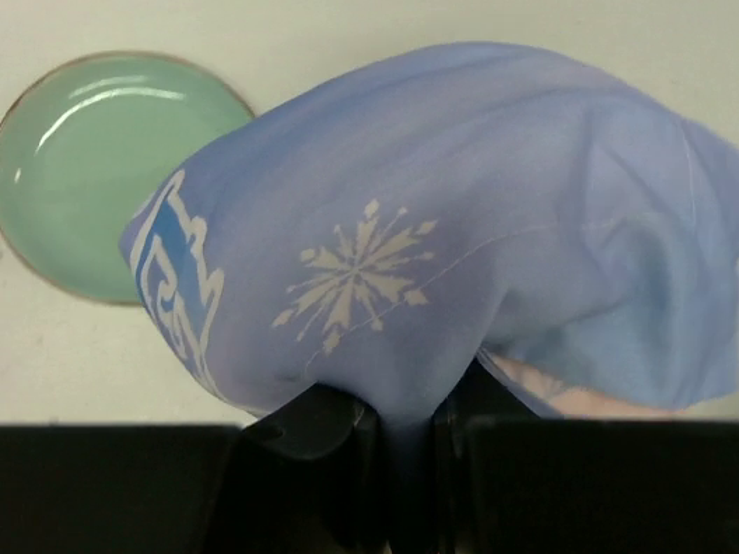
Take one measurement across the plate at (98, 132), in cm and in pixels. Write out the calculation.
Real size ≈ 20.0 cm
Opposite edges: (33, 268), (166, 57)
Size in pixels = √((166 − 33)² + (268 − 57)²) = 249 px
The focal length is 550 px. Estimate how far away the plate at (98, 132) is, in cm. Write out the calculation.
Distance from the camera = focal length × real size ÷ size in pixels = 550 × 20.0 ÷ 249 = 44.2 cm
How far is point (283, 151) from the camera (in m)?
0.131
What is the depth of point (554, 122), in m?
0.133
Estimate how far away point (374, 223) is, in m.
0.111
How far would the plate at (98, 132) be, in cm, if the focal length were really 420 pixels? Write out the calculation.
Distance from the camera = focal length × real size ÷ size in pixels = 420 × 20.0 ÷ 249 = 33.7 cm
